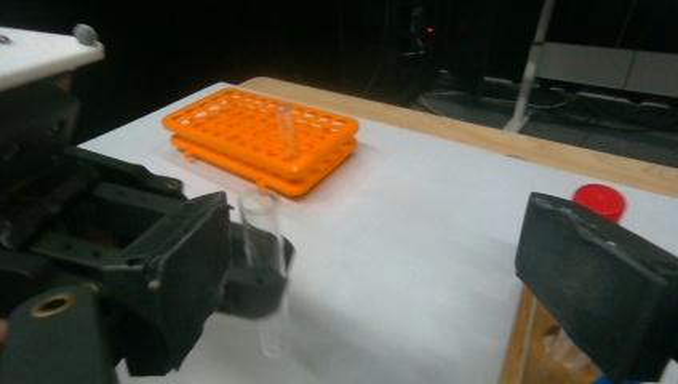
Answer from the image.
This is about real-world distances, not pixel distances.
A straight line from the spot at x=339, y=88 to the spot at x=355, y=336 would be 1586 mm long.
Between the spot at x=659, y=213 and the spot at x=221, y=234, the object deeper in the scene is the spot at x=659, y=213.
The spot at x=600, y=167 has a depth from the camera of 420 mm.
